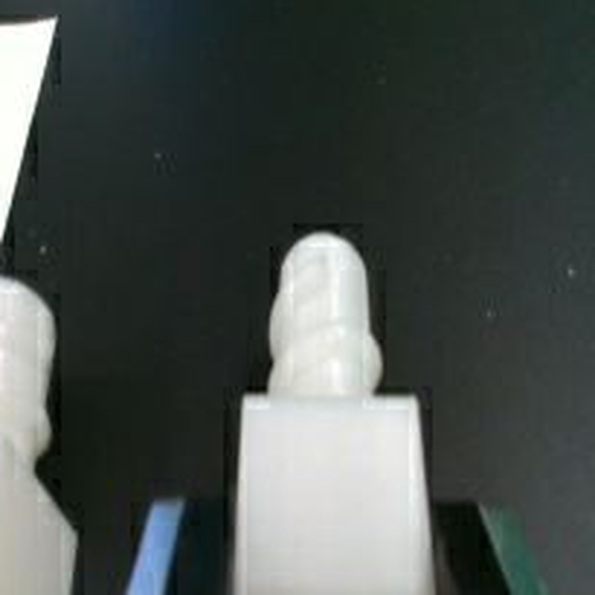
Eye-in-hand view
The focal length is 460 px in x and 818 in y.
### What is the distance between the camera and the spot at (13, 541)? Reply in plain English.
It's about 8.3cm away.

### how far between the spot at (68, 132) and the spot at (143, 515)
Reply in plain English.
Around 8.5cm, point to point.

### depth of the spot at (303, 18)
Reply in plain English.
16.4cm from the camera.

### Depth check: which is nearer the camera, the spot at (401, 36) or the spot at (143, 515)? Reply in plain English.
That would be the spot at (143, 515).

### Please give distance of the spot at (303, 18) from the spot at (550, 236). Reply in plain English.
Looks like 9.1cm.

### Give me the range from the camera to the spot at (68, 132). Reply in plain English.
Roughly 15.2cm from the viewpoint.

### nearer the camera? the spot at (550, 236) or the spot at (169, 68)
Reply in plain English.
It looks like the spot at (550, 236) is nearer.

